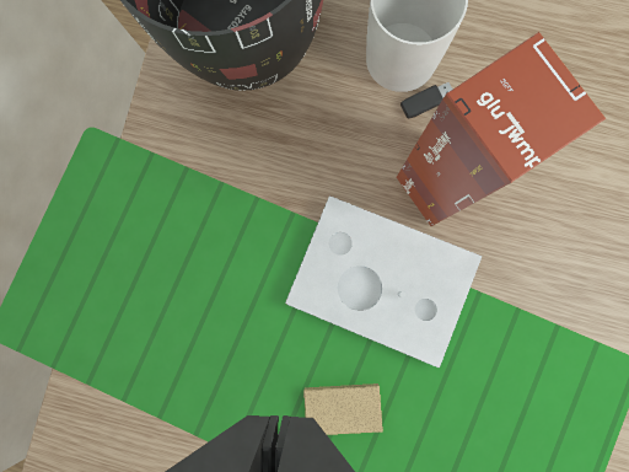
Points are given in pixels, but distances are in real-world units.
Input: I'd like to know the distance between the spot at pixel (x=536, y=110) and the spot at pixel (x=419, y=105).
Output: roughly 20 cm
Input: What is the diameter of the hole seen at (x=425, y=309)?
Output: roughly 2 cm
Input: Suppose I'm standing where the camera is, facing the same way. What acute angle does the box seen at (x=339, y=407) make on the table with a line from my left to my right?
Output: roughly 4°
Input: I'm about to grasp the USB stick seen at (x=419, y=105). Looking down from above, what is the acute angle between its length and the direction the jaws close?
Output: roughly 27°
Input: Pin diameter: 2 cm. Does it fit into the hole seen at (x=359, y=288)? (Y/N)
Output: Y
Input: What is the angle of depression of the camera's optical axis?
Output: roughly 84°
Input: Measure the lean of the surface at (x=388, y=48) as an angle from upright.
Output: roughly 1°
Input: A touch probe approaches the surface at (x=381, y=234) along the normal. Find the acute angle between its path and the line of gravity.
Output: roughly 0°
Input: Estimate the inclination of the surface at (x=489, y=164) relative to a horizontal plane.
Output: roughly 89°
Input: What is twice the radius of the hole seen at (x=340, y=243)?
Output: roughly 2 cm
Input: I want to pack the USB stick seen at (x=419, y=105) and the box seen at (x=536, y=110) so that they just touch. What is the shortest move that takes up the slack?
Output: roughly 3 cm
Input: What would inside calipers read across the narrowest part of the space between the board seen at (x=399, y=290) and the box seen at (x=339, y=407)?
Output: roughly 3 cm
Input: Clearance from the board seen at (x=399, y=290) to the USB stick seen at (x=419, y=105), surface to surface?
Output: roughly 9 cm
